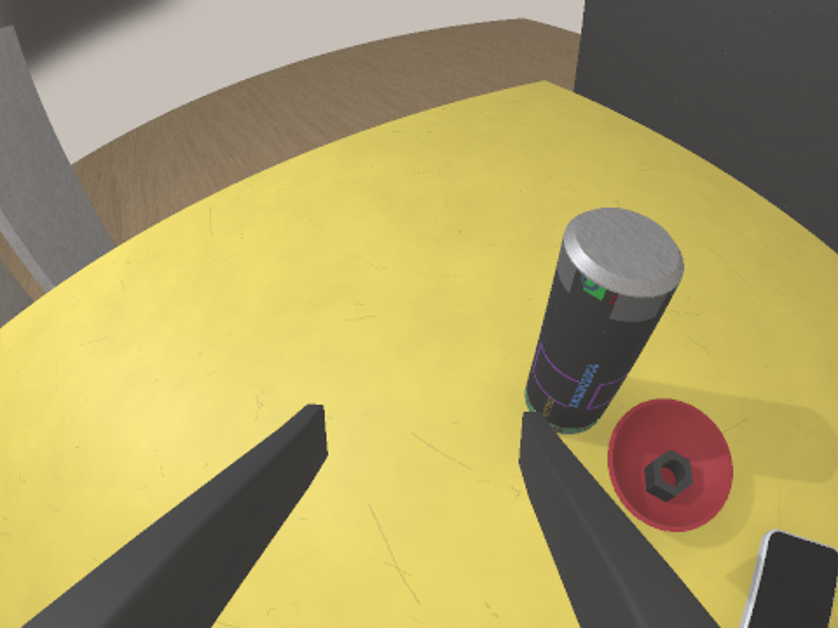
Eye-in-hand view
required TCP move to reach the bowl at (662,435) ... 14 centimeters to the right, 5 centimeters down, 10 centimeters forward
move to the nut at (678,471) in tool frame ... 15 centimeters to the right, 7 centimeters down, 7 centimeters forward
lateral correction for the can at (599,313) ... Right
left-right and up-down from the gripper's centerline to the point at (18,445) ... 37 centimeters to the left, 9 centimeters down
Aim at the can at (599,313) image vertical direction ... Up
